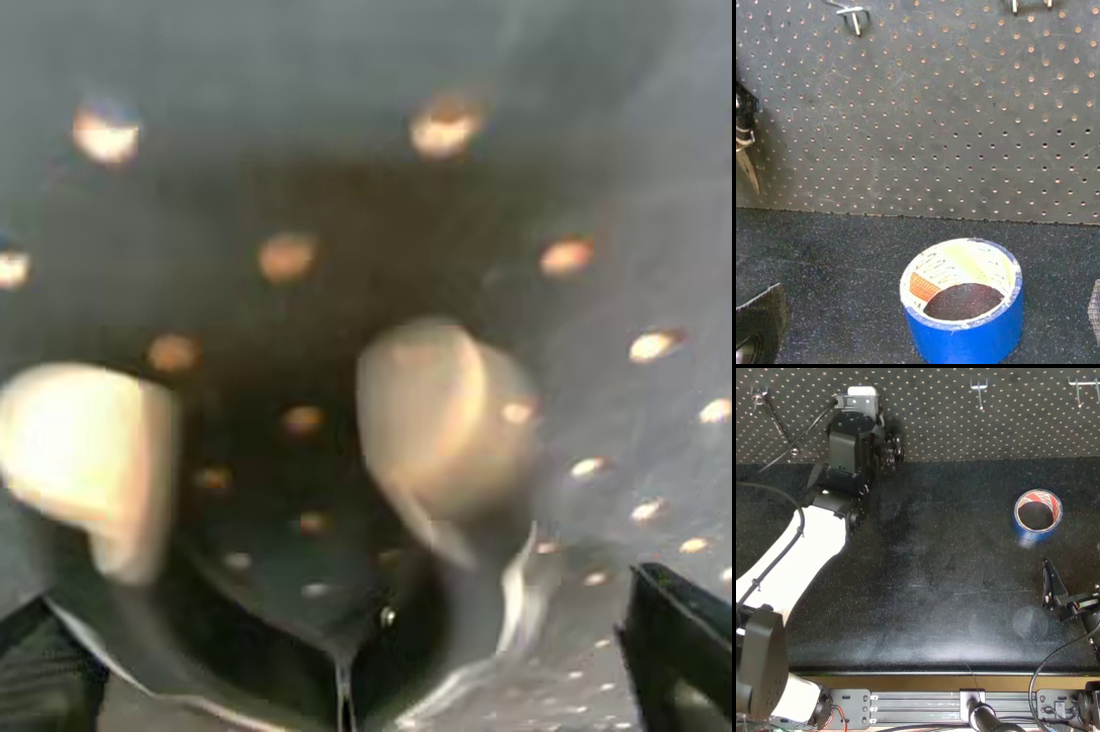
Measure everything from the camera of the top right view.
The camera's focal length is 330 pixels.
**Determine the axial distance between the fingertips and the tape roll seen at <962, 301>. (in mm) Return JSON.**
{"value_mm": 113}

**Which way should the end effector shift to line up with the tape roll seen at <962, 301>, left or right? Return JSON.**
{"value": "right"}

